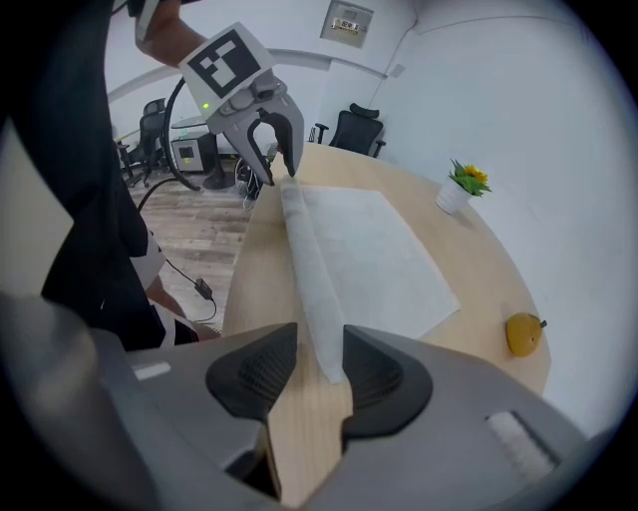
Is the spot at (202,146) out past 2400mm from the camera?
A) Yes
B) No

B)

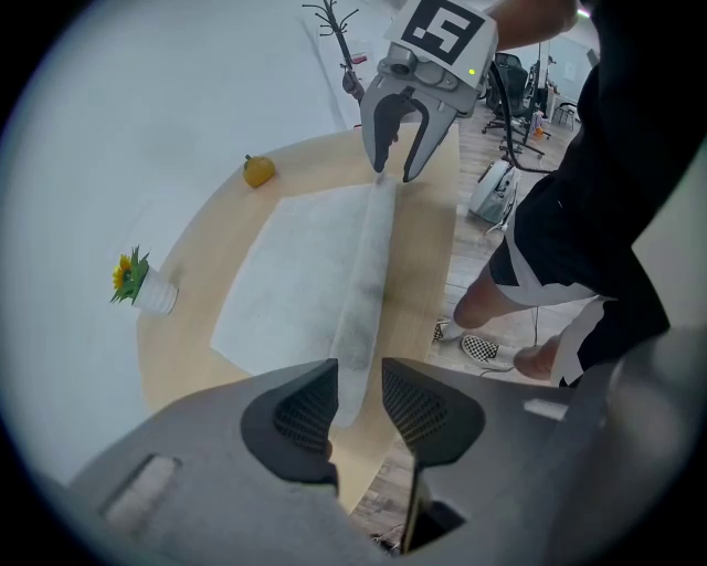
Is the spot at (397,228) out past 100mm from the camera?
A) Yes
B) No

A)

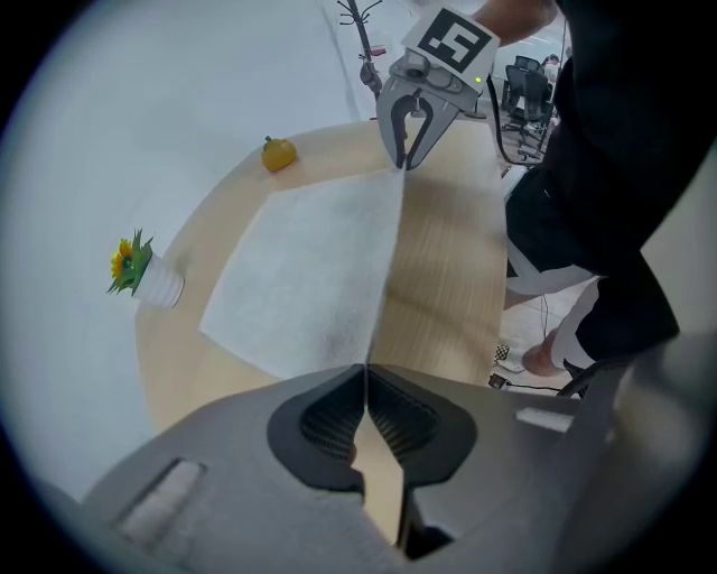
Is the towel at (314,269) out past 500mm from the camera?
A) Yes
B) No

B)

